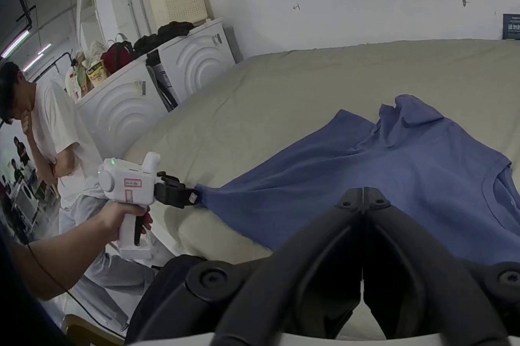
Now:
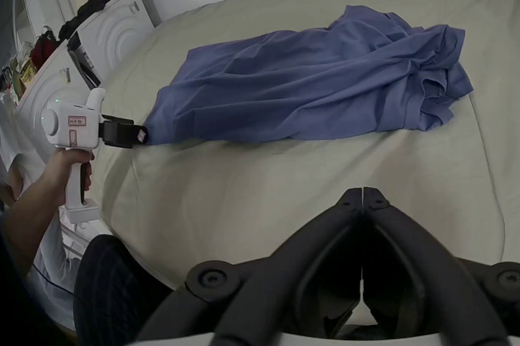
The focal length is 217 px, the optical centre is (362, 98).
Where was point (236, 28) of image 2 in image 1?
[337, 85]
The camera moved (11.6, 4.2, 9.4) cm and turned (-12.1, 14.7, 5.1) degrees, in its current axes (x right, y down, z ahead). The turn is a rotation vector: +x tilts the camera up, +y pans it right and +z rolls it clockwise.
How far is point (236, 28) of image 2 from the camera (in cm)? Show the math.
Same point in image 1: (337, 85)
Lens distortion: too large to triangulate
Depth by eye: about 58.9 cm
